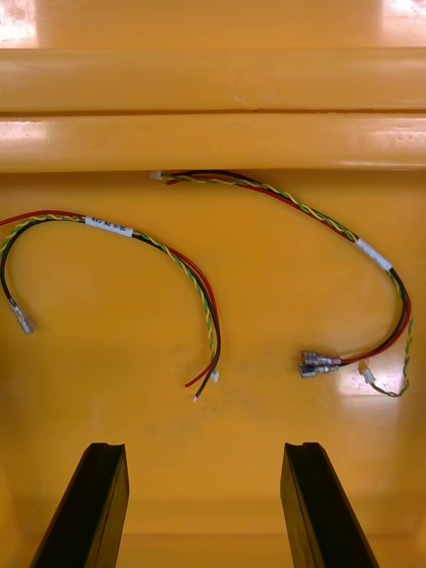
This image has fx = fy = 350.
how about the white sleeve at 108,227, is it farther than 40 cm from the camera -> no
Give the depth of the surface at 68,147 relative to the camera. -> 10.1 cm
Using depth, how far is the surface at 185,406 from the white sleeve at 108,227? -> 11.8 cm
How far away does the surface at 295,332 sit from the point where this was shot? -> 19.7 cm
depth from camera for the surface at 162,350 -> 20.1 cm
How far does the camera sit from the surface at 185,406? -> 21.7 cm
